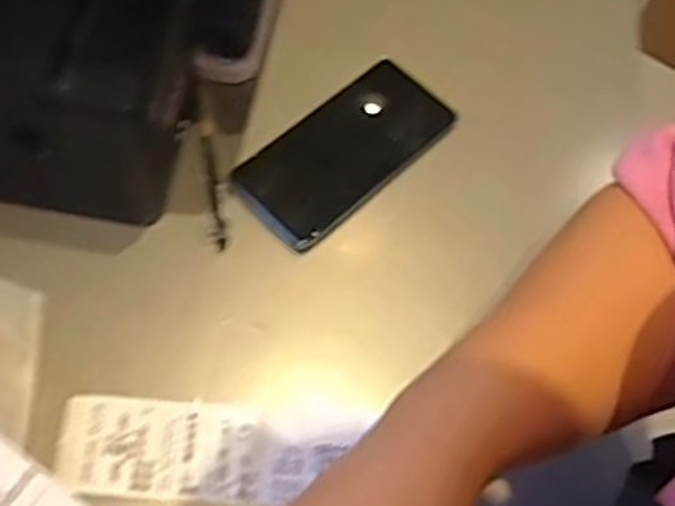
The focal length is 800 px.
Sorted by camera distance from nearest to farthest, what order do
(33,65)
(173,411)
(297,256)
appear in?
(33,65) < (173,411) < (297,256)

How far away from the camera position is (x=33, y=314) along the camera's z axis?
18.61 inches

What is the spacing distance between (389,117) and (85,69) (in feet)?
0.766

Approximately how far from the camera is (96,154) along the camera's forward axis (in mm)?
459

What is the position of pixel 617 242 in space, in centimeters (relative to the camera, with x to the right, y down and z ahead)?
(11.5, -0.5, 33.8)

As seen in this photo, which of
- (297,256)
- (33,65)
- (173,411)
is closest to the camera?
(33,65)

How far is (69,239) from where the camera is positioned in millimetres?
516

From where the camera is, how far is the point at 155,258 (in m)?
0.511

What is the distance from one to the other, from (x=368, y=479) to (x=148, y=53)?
0.286 m

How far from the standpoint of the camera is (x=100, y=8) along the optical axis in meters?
0.440

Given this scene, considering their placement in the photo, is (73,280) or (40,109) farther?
(73,280)

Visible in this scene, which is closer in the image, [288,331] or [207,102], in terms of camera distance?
[288,331]

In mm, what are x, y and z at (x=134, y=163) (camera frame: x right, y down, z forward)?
(-124, -55, 475)

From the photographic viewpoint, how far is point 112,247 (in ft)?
1.691

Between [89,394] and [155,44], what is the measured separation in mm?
209

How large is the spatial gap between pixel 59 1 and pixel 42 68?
4.4 centimetres

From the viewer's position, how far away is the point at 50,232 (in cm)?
51.7

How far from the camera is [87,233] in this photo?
518 millimetres

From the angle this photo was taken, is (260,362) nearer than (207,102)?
Yes

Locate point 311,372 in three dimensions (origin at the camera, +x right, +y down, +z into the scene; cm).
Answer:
(-1.6, 7.2, 48.6)

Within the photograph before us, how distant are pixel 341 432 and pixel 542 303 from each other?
187mm

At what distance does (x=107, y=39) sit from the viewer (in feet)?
1.433

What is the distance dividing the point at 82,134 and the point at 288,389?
19.2cm
